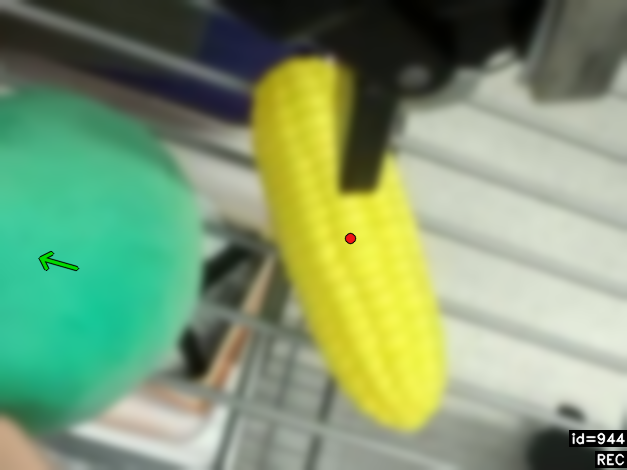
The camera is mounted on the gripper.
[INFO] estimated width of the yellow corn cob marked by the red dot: 3.3 cm.
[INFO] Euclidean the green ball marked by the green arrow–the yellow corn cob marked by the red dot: 7.1 cm.
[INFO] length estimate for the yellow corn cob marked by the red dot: 9.4 cm.
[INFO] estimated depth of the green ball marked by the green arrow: 16.2 cm.
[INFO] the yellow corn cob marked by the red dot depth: 19.4 cm.
